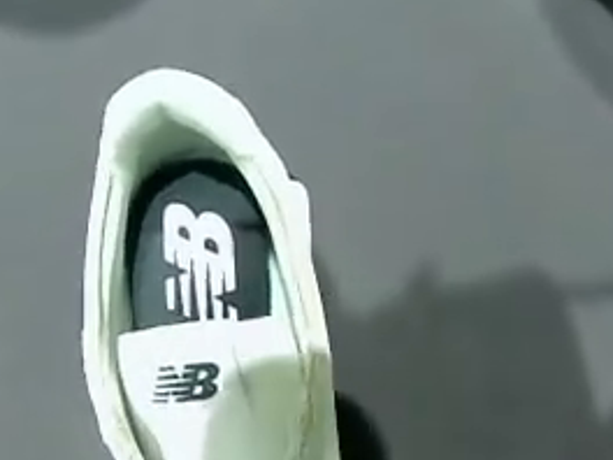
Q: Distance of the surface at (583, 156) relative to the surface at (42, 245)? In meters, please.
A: 0.332 meters.
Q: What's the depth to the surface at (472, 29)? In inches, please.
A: 11.9 inches.
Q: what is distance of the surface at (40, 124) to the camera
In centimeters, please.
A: 26.3 centimeters.
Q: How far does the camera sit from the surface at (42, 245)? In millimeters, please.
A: 243 millimeters.
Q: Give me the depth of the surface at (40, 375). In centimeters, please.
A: 22.3 centimeters.
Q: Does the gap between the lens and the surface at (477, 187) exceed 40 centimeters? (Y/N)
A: N.
